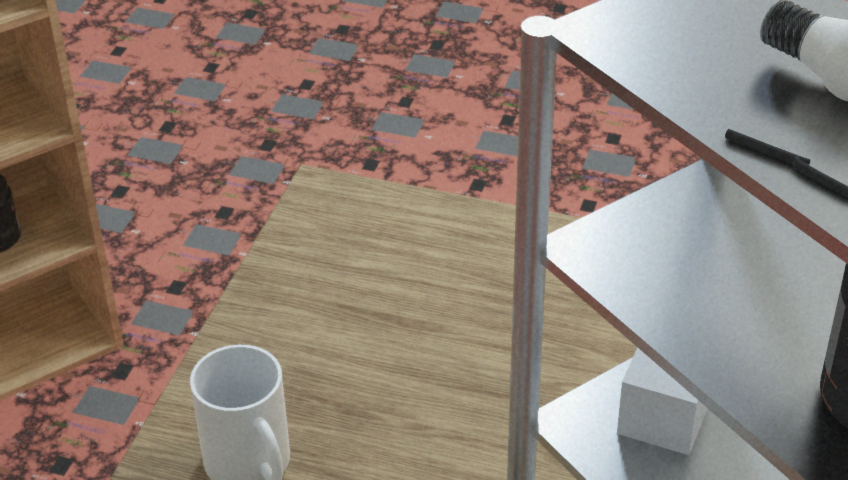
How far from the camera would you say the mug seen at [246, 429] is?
Depth: 4.5 ft.
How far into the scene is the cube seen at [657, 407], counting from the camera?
That's 3.3 ft.
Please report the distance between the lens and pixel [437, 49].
It's about 10.5 ft away.
